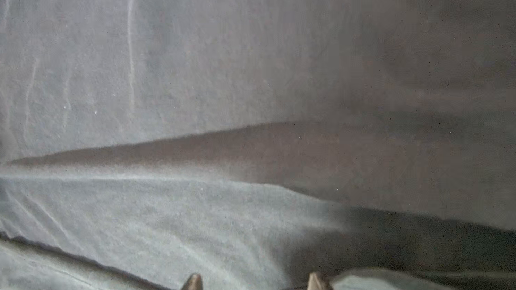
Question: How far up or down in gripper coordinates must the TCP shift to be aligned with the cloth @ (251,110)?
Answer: 1.9 inches up

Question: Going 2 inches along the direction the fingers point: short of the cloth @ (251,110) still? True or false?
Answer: true

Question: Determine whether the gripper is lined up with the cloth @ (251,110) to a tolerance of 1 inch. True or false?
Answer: false

